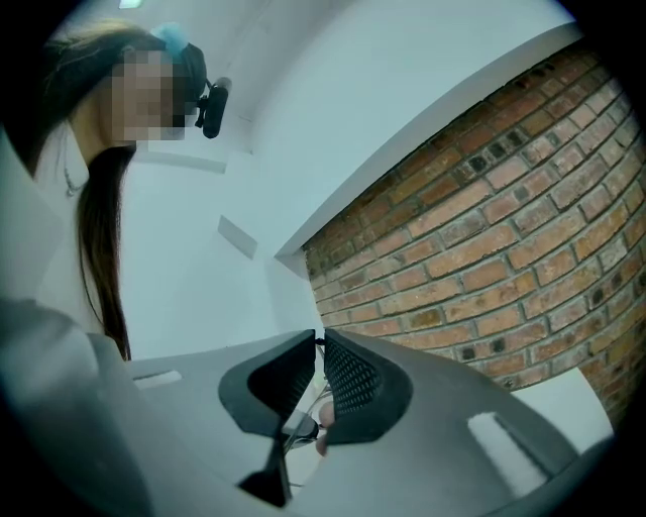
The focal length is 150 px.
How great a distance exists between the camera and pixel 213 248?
605mm

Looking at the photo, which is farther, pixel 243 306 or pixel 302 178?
pixel 243 306

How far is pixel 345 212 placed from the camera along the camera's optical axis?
0.559 meters

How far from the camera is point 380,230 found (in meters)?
0.457

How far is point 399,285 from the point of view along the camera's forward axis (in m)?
0.407

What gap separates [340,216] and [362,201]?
10.9 centimetres

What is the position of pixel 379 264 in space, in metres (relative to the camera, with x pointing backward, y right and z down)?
(-0.458, 0.172, 0.022)

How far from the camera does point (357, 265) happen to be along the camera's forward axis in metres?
0.517

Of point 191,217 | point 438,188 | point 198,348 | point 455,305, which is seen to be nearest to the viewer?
point 455,305

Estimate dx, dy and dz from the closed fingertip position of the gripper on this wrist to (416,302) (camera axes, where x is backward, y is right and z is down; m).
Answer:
(-0.260, 0.256, 0.070)

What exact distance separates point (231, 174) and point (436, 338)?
4.005 feet

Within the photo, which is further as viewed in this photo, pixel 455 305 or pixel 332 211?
pixel 332 211

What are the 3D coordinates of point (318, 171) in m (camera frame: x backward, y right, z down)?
(-0.430, -0.017, -0.263)

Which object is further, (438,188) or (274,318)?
(274,318)

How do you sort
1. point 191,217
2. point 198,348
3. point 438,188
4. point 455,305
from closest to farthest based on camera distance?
point 455,305
point 438,188
point 198,348
point 191,217

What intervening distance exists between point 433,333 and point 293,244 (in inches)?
22.41

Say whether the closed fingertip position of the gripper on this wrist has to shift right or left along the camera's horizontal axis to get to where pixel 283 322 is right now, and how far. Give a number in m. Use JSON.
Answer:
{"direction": "left", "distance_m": 0.162}

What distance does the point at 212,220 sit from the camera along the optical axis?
25.58 inches

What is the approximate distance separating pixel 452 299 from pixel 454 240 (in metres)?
0.143

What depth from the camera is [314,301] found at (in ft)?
2.253

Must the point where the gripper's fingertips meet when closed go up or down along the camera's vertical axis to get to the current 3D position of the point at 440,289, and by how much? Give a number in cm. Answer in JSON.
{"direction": "down", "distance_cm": 2.8}

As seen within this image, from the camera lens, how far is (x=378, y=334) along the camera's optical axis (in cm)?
44.4

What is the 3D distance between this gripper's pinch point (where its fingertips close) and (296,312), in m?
0.568

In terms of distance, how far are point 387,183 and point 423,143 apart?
0.544ft

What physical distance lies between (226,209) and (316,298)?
25.53 inches

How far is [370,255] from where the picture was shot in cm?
48.0

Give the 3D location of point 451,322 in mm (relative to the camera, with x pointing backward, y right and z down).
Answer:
(-294, 315, 162)
